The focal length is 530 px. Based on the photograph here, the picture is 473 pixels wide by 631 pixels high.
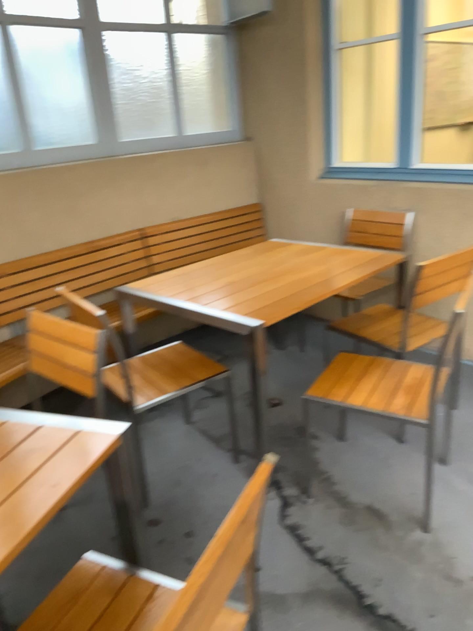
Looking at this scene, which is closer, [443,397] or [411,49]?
[443,397]

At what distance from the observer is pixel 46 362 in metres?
1.78

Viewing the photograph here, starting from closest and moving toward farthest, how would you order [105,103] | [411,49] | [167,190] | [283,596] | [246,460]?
[283,596] < [246,460] < [411,49] < [105,103] < [167,190]

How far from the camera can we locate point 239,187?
4059 mm

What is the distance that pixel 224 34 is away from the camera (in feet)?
12.5

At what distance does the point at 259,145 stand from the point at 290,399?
2.00 metres

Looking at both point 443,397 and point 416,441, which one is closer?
point 416,441

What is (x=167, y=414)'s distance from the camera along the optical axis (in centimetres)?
281

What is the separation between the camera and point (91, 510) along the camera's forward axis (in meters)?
2.10

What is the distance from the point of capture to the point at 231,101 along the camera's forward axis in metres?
3.95

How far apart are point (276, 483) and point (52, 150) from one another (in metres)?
2.26

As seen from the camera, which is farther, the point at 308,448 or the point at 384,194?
the point at 384,194

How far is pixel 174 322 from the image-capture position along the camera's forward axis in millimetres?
3775

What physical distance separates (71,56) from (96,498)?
8.15 ft

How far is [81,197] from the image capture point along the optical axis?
10.4 feet

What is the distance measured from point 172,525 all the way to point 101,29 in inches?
112

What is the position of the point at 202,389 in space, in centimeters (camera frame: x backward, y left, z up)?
(-306, 19, -47)

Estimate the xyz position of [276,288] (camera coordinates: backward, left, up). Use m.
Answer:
(-2.30, -0.18, 0.09)

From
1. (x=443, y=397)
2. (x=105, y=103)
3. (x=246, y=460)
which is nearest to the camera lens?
(x=246, y=460)

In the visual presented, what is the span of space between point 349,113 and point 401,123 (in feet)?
3.26

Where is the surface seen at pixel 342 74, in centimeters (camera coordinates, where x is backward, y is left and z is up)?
(-399, -81, 177)

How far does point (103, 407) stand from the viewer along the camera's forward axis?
228cm

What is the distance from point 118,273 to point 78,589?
2.35 meters
